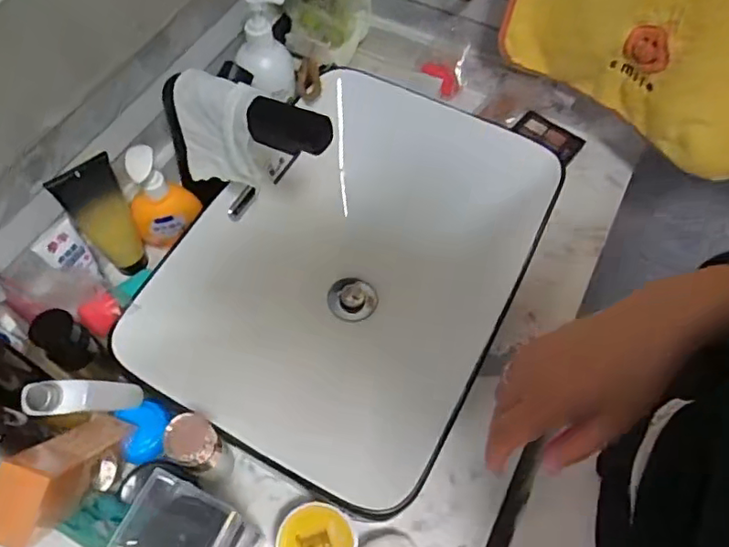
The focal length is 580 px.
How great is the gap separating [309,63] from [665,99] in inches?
15.81

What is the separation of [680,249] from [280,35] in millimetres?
638

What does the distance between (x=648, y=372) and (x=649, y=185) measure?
54.8cm

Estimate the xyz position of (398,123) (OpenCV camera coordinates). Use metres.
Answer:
(0.041, -0.184, 0.714)

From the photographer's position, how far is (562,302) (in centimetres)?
65.6

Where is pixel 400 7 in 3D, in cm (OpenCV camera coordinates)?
(4.7, -35.1, 76.6)

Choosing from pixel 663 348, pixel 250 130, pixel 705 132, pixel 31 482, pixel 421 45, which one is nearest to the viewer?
pixel 663 348

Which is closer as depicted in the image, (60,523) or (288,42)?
(60,523)

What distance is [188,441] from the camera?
0.446m

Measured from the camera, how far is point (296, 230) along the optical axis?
701mm

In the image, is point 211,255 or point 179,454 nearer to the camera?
point 179,454

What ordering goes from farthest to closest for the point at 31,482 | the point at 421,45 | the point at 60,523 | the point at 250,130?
the point at 421,45 > the point at 250,130 > the point at 60,523 > the point at 31,482

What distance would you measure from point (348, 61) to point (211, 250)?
11.60 inches

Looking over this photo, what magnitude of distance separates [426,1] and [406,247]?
1.047ft

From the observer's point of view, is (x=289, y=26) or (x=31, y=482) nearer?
(x=31, y=482)

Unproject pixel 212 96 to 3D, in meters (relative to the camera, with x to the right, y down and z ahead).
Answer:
(-0.133, -0.155, 0.502)

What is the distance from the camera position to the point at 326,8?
2.359 ft

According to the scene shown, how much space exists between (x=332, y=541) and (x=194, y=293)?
289 mm

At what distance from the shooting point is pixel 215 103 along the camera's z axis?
49.9cm

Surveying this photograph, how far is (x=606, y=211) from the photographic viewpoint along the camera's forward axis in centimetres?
70.2

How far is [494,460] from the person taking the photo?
14.41 inches

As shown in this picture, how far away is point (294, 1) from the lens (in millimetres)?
682

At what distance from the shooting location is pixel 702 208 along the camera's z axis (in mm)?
812
